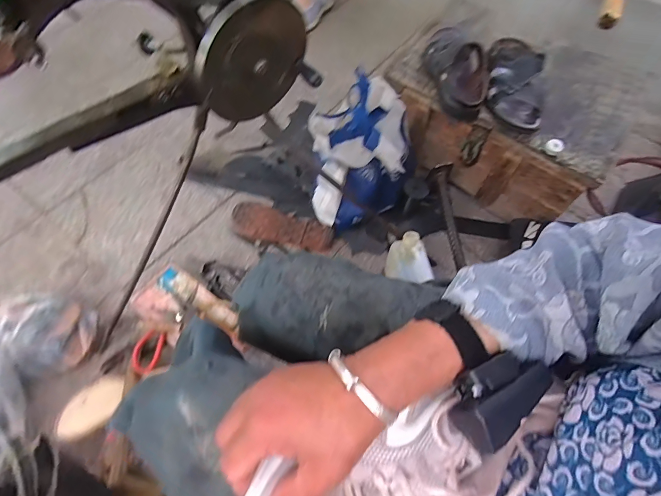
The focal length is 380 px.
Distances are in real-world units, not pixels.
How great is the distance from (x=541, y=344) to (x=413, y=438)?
111mm

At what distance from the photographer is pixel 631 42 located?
2.503 feet

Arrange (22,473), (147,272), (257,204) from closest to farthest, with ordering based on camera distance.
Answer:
(22,473)
(147,272)
(257,204)

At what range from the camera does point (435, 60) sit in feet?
2.606

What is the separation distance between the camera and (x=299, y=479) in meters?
0.236

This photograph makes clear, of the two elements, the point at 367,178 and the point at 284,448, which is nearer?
the point at 284,448

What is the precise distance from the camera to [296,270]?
0.416 meters

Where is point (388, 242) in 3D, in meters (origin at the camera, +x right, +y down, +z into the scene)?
(0.131, -0.012, 0.857)

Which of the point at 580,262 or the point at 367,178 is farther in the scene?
the point at 367,178

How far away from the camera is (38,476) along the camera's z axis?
1.550 feet

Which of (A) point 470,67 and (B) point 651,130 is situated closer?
(A) point 470,67

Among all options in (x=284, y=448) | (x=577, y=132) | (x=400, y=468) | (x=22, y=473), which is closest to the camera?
(x=284, y=448)

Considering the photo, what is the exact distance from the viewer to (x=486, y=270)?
0.292 meters

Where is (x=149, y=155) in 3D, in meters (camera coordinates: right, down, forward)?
(-0.464, -0.237, 0.982)

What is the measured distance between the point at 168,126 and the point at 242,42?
648 millimetres

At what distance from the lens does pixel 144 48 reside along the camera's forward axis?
1.525ft

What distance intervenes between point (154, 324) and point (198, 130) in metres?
0.383

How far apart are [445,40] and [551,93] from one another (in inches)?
9.03

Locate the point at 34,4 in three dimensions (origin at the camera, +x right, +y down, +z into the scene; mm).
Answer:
(-238, -196, 308)

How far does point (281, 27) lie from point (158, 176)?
22.92 inches

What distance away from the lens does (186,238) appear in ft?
2.982

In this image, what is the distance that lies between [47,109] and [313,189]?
817 mm

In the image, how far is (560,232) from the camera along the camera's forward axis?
0.291 metres
